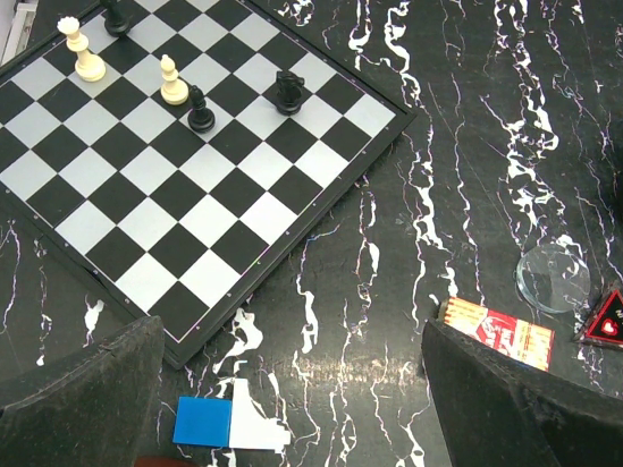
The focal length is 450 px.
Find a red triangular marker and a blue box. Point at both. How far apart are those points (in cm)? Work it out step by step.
Red triangular marker: at (613, 325), depth ~ 38.2 cm
Blue box: at (201, 418), depth ~ 31.4 cm
Difference across the image ~ 34.8 cm
Depth difference = 38.2 - 31.4 = 6.8 cm
Total distance = sqrt(difference across the image**2 + depth difference**2) = sqrt(34.8**2 + 6.8**2) = 35.5 cm
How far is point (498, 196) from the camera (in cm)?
42.2
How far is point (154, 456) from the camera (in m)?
0.329
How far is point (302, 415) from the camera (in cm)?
35.1
